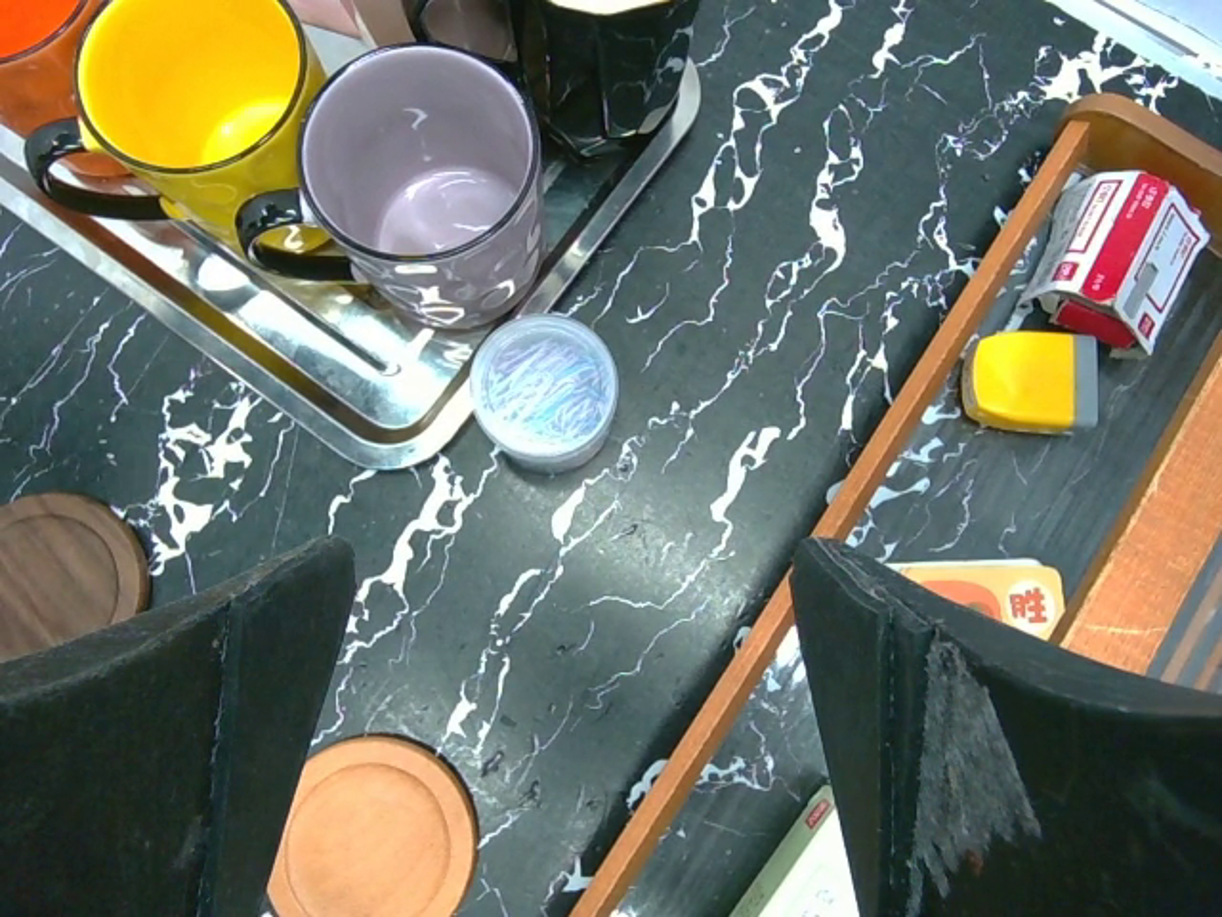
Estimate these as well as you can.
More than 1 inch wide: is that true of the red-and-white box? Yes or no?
Yes
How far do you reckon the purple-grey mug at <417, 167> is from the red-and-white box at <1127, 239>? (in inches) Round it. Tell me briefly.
Looks like 13 inches.
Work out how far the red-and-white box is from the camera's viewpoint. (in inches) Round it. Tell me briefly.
About 13 inches from the camera.
